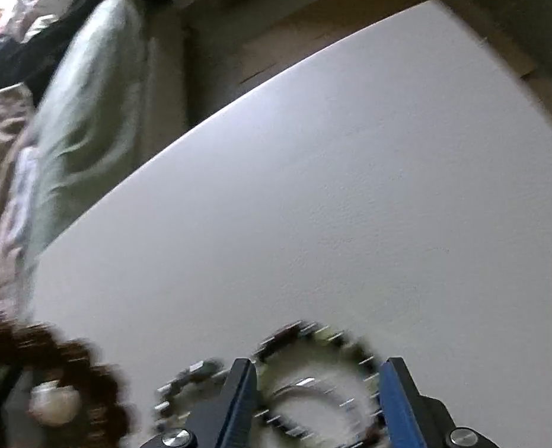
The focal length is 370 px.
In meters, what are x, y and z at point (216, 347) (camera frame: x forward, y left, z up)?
(0.176, 0.031, -0.062)

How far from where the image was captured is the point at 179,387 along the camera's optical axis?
176 millimetres

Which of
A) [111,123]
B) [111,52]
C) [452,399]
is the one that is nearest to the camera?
[452,399]

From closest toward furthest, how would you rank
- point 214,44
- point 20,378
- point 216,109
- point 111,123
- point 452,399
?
point 452,399, point 20,378, point 111,123, point 216,109, point 214,44

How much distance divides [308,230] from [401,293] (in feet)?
0.182

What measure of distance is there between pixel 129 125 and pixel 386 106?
612mm

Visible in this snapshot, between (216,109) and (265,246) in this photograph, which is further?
(216,109)

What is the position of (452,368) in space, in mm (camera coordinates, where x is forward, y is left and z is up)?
(115, -65, -52)

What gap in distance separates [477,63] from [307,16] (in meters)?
1.067

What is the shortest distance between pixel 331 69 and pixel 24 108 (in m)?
0.657

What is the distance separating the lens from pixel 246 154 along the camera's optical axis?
219 mm

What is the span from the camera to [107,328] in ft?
0.757

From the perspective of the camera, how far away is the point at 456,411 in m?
0.108

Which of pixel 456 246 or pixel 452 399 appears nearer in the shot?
pixel 452 399

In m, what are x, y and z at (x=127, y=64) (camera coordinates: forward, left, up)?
(0.755, 0.352, 0.384)

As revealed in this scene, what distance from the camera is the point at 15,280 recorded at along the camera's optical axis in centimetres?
37.1

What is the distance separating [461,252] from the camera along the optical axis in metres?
0.130

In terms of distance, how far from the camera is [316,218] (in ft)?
0.570

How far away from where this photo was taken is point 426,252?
139 mm

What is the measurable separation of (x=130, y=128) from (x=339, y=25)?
0.670 meters

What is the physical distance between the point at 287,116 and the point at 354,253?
0.330 ft

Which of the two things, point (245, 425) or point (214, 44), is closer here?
point (245, 425)

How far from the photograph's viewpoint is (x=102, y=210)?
29.2 cm
